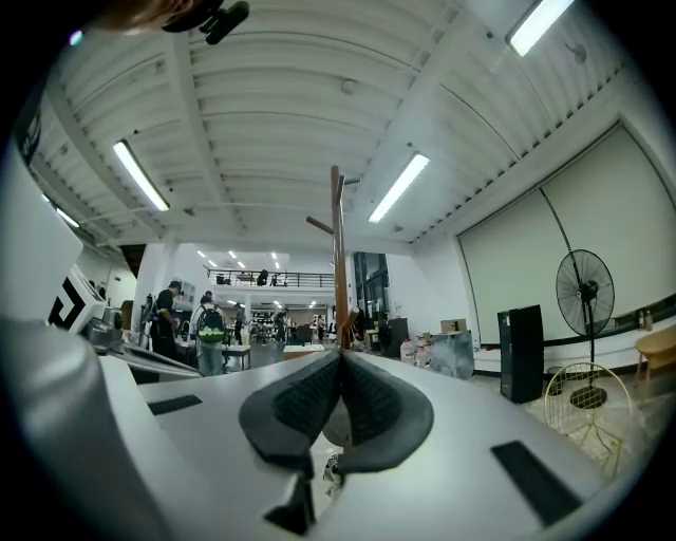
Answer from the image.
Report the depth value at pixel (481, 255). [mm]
2566 millimetres.
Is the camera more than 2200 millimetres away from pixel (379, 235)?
Yes.
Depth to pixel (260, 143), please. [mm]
1509 millimetres.
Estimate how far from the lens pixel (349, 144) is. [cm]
164.9 centimetres.
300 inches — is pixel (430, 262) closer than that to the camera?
Yes.
